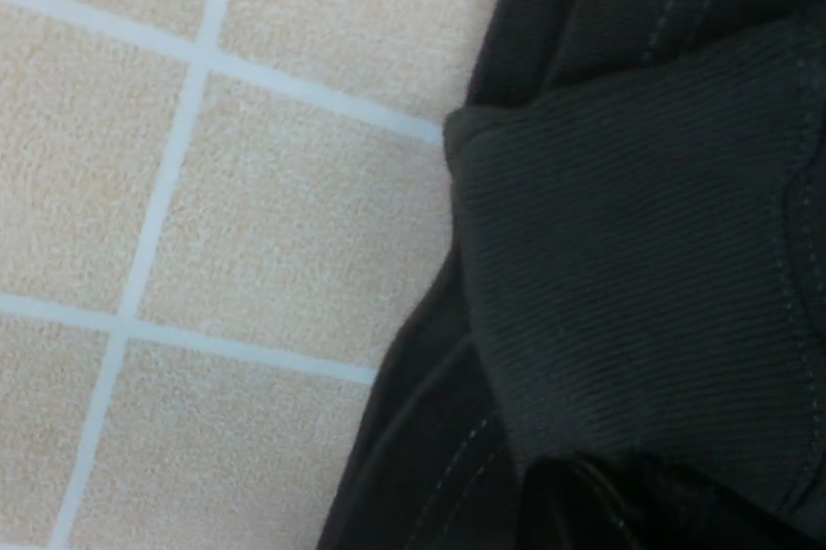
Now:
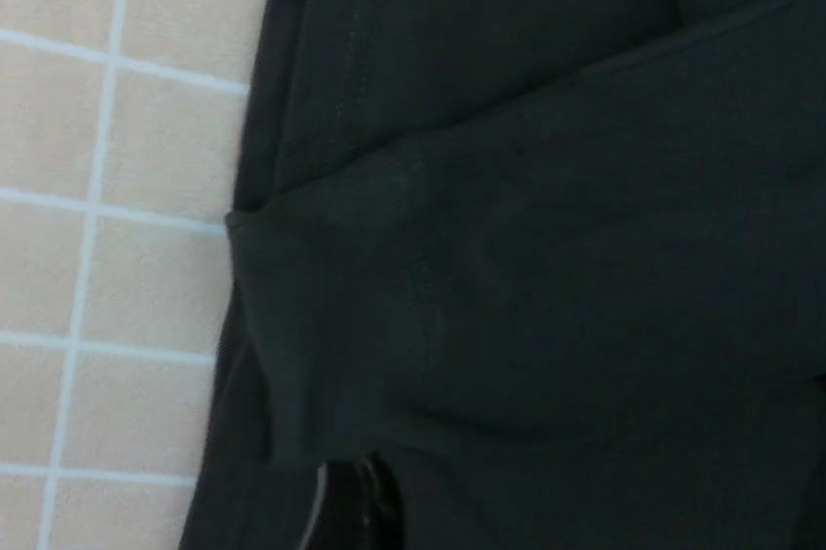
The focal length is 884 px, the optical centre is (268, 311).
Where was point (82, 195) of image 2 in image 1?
[187, 26]
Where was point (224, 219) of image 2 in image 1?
[445, 118]
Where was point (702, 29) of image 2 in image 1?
out of view
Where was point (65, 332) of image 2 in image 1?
[111, 304]
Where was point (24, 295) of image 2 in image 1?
[40, 220]
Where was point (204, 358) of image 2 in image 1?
[352, 371]
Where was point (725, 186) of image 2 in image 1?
out of view
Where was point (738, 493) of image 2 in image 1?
out of view
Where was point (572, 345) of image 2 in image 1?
out of view
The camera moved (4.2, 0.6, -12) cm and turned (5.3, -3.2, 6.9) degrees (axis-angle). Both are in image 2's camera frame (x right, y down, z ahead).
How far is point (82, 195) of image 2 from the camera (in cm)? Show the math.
Match in image 1: (187, 26)
Lens distortion: small
With the camera's turn undone = (187, 26) rotated by (-5.3, 3.2, -6.9) degrees = (210, 123)
Disparity in x = 210 - 82 = 128 px
Pixels from centre = 210 - 268 = -58 px
Depth = (focal length × move right - pixels from centre × move ahead) / disparity = (884 × 4.2 - (-58) × (-12)) / 128 = (3712.8 - 696) / 128 = 3016.8 / 128 = 23.6 cm
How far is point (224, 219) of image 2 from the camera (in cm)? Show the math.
Match in image 1: (445, 118)
Lens distortion: small
With the camera's turn undone = (445, 118) rotated by (-5.3, 3.2, -6.9) degrees = (474, 178)
Disparity in x = 474 - 224 = 250 px
Pixels from centre = 474 - 268 = 206 px
Depth = (focal length × move right - pixels from centre × move ahead) / disparity = (884 × 4.2 - 206 × (-12)) / 250 = (3712.8 - (-2472)) / 250 = 6184.8 / 250 = 24.7 cm
